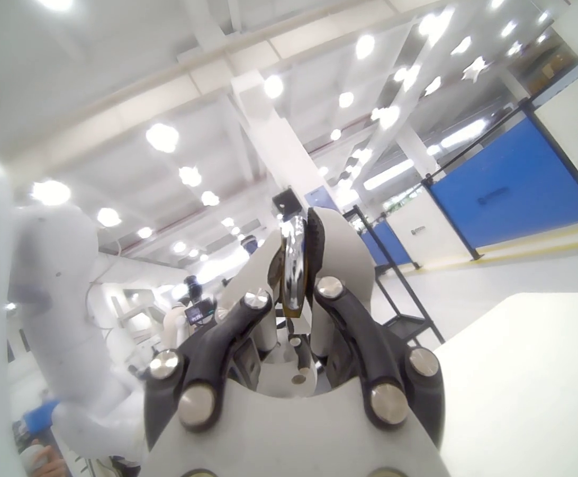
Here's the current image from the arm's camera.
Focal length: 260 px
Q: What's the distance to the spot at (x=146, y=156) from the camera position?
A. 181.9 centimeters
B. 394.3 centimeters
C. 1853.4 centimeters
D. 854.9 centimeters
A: B
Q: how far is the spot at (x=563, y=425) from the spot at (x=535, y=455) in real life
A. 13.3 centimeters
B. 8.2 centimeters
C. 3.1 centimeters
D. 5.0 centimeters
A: D
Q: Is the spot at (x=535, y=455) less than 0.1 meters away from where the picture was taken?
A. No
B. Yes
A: A
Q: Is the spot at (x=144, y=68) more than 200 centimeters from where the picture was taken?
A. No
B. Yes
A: B
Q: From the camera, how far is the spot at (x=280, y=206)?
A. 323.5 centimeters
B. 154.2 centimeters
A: A
